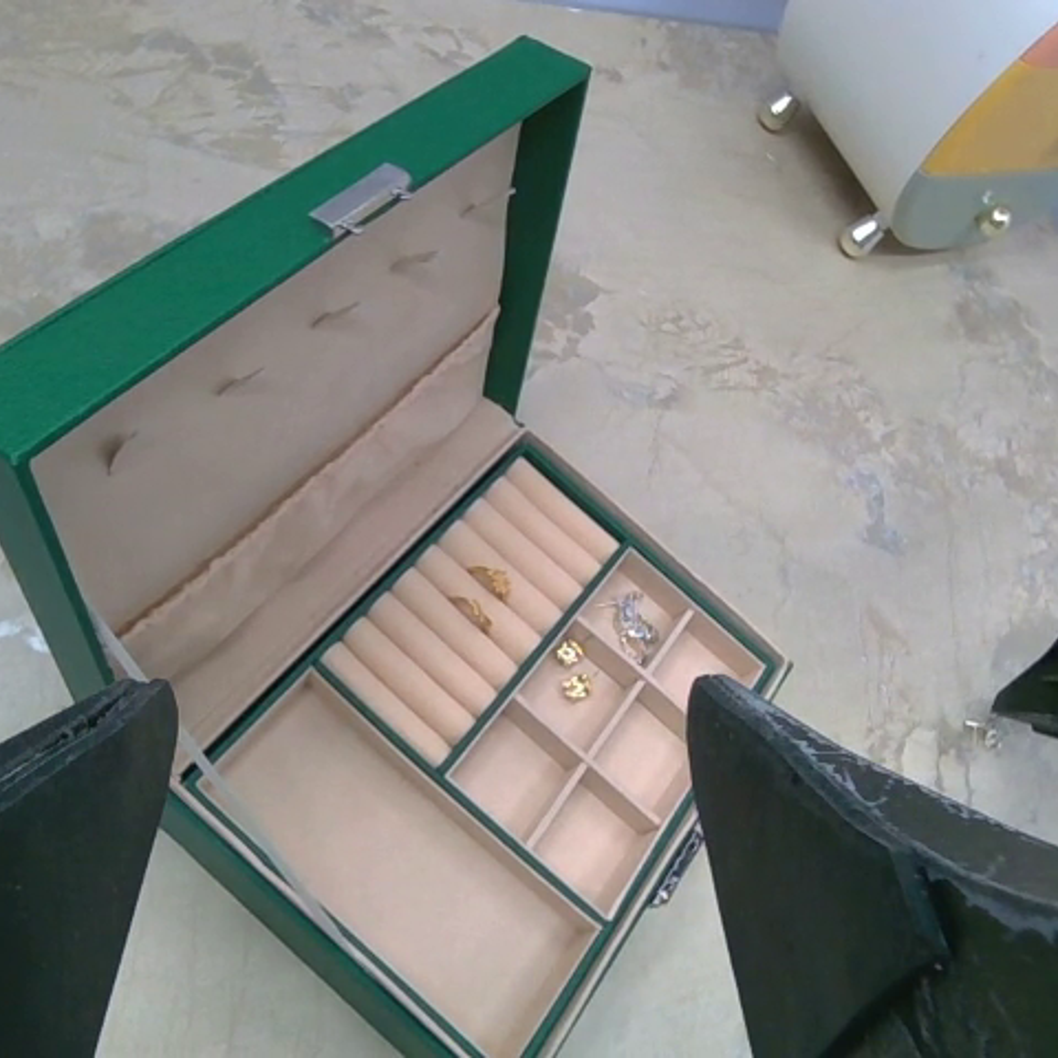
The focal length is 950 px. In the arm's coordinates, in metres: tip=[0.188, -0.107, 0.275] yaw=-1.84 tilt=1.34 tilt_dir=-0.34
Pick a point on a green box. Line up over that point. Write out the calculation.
Green box: pixel (225, 486)
Going straight down, the gripper lands at: (262, 893)
Offset right in the picture ≈ -0.034 m
Offset up in the picture ≈ 0.108 m
Picture right, in the arm's axes = (cos(yaw), sin(yaw)) = (cos(-1.84), sin(-1.84)) = (-0.266, -0.964)
Picture up, in the arm's axes = (-sin(yaw), cos(yaw)) = (0.964, -0.266)
Move = offset right × picture right + offset up × picture up = -0.034 × (-0.266, -0.964) + 0.108 × (0.964, -0.266) = (0.113, 0.004) m
Target = tip + move = (0.188, -0.107) + (0.113, 0.004) = (0.301, -0.103) m
Distance to move = √(0.113² + 0.004²) = 0.113 m
Already lined up (within 0.02 m)? 0.113 ≥ 0.02, so no
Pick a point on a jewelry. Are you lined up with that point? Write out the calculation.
Jewelry: pixel (492, 578)
Going straight down, the gripper lands at: (262, 893)
Offset right in the picture ≈ 0.080 m
Offset up in the picture ≈ 0.130 m
Picture right, in the arm's axes = (cos(yaw), sin(yaw)) = (cos(-1.84), sin(-1.84)) = (-0.266, -0.964)
Picture up, in the arm's axes = (-sin(yaw), cos(yaw)) = (0.964, -0.266)
Move = offset right × picture right + offset up × picture up = 0.080 × (-0.266, -0.964) + 0.130 × (0.964, -0.266) = (0.104, -0.112) m
Target = tip + move = (0.188, -0.107) + (0.104, -0.112) = (0.292, -0.219) m
Distance to move = √(0.104² + (-0.112)²) = 0.153 m
Lined up (within 0.02 m)? 0.153 ≥ 0.02, so no
